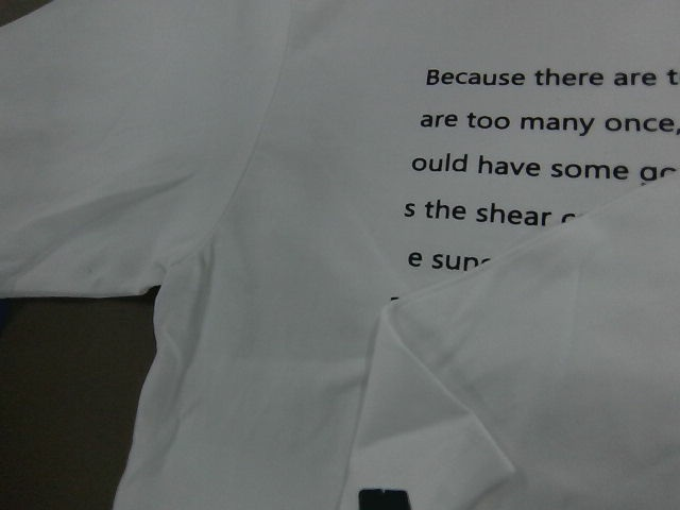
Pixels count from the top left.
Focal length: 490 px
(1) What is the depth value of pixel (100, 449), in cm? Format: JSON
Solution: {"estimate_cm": 22.2}
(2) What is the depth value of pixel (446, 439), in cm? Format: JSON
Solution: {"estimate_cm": 18.9}
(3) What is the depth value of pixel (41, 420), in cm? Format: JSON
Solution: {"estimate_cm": 23.3}
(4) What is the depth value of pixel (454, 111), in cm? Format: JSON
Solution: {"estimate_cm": 23.2}
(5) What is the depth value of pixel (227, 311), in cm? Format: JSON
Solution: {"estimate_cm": 22.6}
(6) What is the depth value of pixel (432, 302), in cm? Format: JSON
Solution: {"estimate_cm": 20.7}
